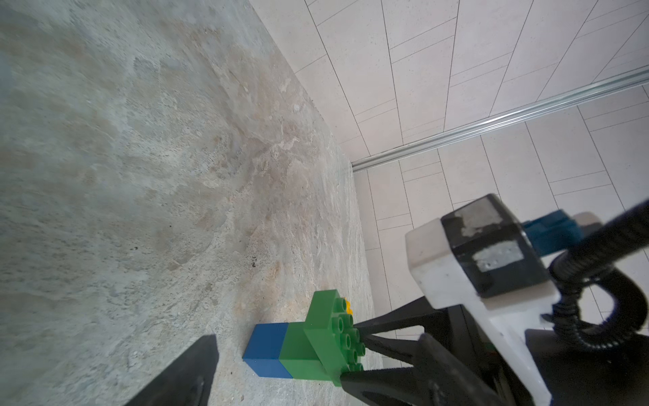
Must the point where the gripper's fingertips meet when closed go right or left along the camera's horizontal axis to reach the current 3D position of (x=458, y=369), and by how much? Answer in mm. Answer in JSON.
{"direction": "right", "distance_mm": 45}

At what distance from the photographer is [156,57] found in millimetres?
176

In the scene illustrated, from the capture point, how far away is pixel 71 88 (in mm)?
124

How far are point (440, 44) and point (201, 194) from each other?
0.571m

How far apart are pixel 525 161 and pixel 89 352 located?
976 millimetres

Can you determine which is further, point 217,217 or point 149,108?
point 217,217

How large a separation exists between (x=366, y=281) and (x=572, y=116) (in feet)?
2.526

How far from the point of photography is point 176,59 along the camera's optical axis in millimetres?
194

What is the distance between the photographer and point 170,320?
14.7cm

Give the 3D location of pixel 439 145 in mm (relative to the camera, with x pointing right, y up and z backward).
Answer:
(438, 224, -797)

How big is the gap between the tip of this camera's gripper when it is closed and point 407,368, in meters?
0.079

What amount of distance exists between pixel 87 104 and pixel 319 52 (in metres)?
0.456

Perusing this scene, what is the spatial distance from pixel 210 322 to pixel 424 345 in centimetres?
15.2

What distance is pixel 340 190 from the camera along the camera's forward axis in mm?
609

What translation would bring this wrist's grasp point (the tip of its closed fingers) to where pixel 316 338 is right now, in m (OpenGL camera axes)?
(0.001, -0.026, -0.053)

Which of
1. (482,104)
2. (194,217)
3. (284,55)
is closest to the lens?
(194,217)

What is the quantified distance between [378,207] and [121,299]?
783 millimetres

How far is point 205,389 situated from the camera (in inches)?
3.31

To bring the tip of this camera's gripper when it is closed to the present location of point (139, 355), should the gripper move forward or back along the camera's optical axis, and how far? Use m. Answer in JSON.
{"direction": "forward", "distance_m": 0.033}

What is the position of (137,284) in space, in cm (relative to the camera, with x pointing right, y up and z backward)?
(-10.5, -3.9, -13.4)

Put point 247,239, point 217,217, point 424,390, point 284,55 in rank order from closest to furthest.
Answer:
point 424,390 → point 217,217 → point 247,239 → point 284,55

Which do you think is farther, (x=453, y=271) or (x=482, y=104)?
(x=482, y=104)

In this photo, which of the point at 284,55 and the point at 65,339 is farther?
the point at 284,55

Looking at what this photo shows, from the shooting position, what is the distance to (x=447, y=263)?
0.097m

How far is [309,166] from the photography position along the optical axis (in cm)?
42.4

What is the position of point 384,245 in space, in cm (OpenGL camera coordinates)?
(24.2, -10.7, -79.3)

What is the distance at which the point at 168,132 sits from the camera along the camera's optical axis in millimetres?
173
